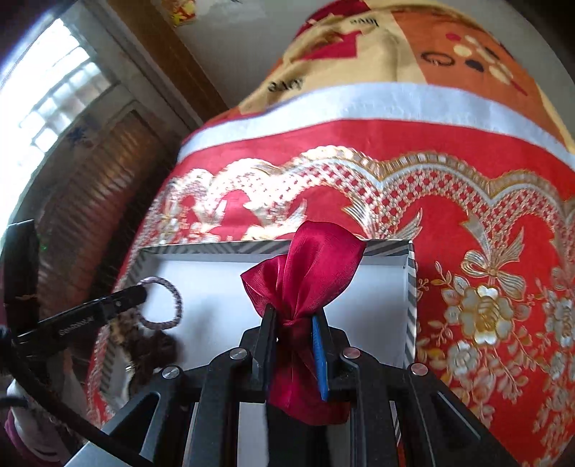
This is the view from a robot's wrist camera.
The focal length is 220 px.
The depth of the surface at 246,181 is 24.7 cm.
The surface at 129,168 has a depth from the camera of 42.2 cm.
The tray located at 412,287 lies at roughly 12.0 cm from the camera.
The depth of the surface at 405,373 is 6.5 cm.
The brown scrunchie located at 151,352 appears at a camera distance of 18.8 cm.
